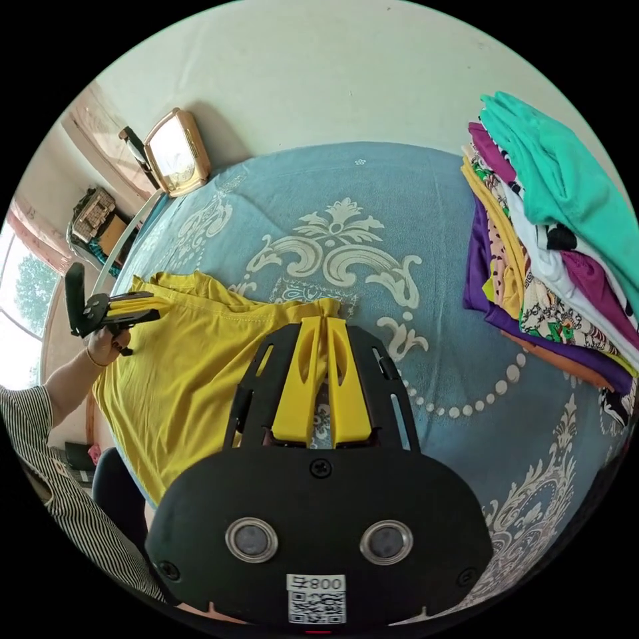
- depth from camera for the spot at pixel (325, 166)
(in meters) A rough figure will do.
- 0.38 meters
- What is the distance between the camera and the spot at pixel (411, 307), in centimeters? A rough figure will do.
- 23 centimeters
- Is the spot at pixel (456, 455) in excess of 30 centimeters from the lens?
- no
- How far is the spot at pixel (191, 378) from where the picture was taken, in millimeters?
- 255 millimeters
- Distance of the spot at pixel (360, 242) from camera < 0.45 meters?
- yes
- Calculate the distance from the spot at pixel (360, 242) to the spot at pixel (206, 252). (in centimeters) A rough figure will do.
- 37 centimeters
